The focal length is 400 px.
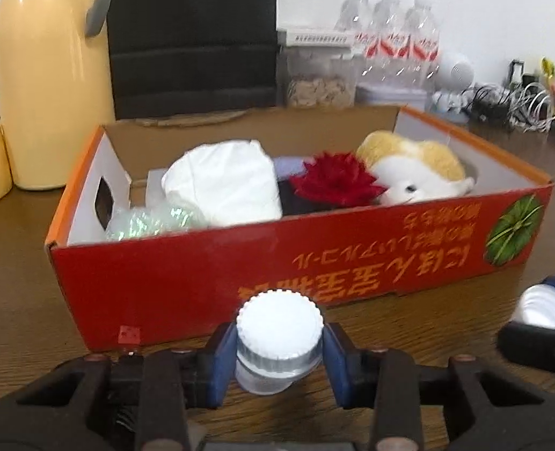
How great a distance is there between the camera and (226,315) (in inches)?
8.29

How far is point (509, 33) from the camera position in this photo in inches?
27.62

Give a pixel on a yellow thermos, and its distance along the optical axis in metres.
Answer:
(56, 74), 0.344 metres

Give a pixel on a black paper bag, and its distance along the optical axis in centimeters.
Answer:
(192,15), 48.2 centimeters

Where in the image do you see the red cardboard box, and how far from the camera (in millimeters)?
(284, 273), 206 millimeters

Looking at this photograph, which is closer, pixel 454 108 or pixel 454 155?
pixel 454 155

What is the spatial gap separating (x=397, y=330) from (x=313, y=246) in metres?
0.08

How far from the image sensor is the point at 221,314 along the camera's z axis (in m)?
0.21

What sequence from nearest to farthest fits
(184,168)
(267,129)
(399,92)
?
1. (184,168)
2. (267,129)
3. (399,92)

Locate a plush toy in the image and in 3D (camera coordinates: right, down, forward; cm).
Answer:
(418, 171), at (10.2, -4.0, 27.6)

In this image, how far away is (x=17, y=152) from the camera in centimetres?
37.1

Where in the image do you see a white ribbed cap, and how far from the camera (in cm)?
(279, 324), 14.2 cm

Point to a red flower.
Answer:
(335, 184)

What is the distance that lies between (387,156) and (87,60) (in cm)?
31.6

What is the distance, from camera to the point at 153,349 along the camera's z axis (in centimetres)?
20.5

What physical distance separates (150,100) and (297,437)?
19.02 inches

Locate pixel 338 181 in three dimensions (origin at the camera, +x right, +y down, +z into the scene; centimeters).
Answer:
(3.8, -2.8, 24.7)

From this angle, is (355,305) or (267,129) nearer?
(355,305)

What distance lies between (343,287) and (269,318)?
91 millimetres

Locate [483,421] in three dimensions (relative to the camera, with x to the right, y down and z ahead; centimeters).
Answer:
(3.8, 3.6, 6.0)

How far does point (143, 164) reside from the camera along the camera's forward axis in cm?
38.2

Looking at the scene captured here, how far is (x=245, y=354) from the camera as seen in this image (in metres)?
0.14

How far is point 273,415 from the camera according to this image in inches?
6.82
